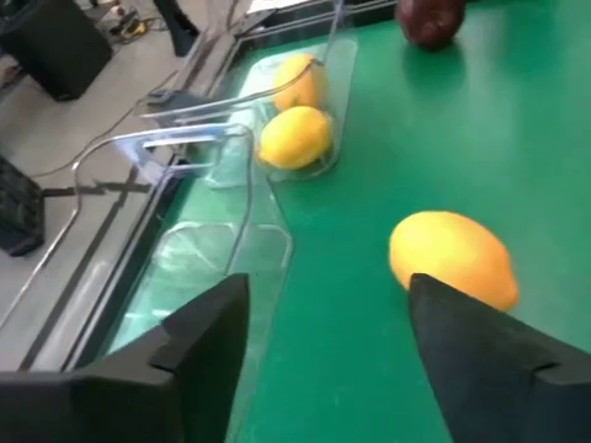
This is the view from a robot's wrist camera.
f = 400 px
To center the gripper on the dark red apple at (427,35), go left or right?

Right

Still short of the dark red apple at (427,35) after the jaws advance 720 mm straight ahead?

No

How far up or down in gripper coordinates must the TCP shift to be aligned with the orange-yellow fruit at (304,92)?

Up 4.4 cm

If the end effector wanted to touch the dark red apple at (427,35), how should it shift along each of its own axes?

Right 11.9 cm, then up 9.9 cm, then forward 34.5 cm

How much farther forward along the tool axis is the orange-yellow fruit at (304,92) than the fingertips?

31.6 cm

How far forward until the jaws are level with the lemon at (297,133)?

26.7 cm

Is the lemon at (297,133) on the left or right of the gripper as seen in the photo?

Left

